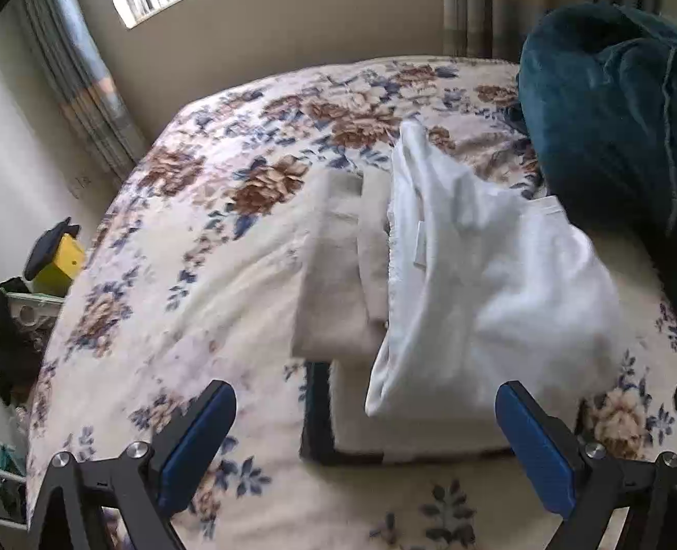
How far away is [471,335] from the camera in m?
0.17

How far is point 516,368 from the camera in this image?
0.16 meters

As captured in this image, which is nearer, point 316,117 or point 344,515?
point 344,515

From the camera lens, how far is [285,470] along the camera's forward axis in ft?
1.01

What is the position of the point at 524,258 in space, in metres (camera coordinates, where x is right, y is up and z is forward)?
(0.126, 0.012, 0.190)

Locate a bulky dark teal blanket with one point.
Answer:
(645, 145)

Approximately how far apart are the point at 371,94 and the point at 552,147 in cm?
48.4

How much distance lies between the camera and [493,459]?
27.0 cm

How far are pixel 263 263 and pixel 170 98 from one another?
1.39 m

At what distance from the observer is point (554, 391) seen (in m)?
0.16

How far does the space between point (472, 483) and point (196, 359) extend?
0.39 m

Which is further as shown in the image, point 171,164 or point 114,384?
point 171,164

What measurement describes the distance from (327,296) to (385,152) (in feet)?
1.51

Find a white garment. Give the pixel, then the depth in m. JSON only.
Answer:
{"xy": [491, 275], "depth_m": 0.180}

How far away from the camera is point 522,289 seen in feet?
0.57

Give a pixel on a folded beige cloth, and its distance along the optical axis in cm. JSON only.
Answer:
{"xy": [336, 254], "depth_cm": 19.8}

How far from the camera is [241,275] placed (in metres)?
0.48

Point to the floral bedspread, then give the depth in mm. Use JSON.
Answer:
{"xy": [180, 301], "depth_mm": 480}

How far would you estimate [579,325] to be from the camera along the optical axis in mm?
163

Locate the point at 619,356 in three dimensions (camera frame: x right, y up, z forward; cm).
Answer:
(21.3, -6.0, 16.5)

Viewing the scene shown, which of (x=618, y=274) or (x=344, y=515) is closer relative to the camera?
(x=344, y=515)
